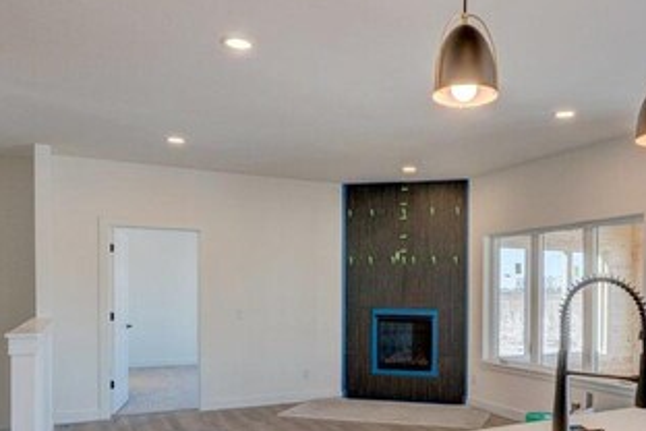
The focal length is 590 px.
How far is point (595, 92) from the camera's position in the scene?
3.68 metres

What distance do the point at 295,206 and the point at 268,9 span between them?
14.3ft

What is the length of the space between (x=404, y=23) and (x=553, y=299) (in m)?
3.72

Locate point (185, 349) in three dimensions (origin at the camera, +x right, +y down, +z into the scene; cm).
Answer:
(-234, 239, 1079)

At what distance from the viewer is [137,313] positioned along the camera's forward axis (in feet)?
34.9

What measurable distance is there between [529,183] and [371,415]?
9.58 ft

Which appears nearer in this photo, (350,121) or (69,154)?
(350,121)

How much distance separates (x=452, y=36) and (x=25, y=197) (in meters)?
6.08

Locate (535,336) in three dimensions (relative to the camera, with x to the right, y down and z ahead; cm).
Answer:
(218, 124, 572)

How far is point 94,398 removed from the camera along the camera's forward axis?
6310 millimetres

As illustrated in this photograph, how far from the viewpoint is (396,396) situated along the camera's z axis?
6.86 m

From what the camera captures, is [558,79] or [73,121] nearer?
[558,79]

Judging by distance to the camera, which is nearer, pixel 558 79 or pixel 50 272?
pixel 558 79

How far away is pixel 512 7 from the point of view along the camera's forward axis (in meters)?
2.70

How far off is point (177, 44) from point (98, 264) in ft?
11.9

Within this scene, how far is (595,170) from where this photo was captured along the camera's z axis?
4913 millimetres

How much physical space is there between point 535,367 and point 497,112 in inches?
108

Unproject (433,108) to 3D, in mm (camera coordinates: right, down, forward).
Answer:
(809, -744, 4253)

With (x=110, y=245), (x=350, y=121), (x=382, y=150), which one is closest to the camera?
(x=350, y=121)

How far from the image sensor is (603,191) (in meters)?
4.80

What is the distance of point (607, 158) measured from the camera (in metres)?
4.79

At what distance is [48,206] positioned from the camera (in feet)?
19.2

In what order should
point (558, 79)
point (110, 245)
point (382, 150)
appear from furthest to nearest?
point (110, 245) → point (382, 150) → point (558, 79)
